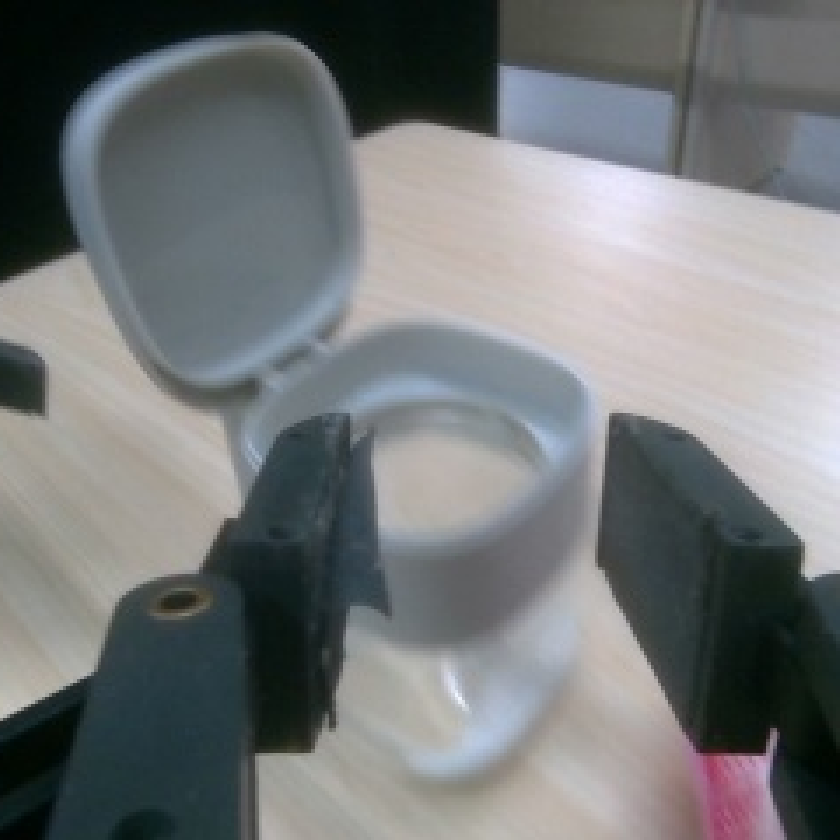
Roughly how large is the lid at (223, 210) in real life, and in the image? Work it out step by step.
Real span ≈ 7.8 cm
Opposite edges: (170, 51), (275, 367)
Span in the image = √((275 - 170)² + (367 - 51)²) = 333 px
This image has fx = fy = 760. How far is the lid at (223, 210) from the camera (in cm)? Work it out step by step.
Depth = focal length · real span / span in the image = 760 · 7.8 / 333 = 17.8 cm
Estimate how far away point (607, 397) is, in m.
0.344
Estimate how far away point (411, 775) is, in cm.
21.8
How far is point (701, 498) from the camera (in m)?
0.078
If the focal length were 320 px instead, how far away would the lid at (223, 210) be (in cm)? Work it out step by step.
Depth = focal length · real span / span in the image = 320 · 7.8 / 333 = 7.5 cm
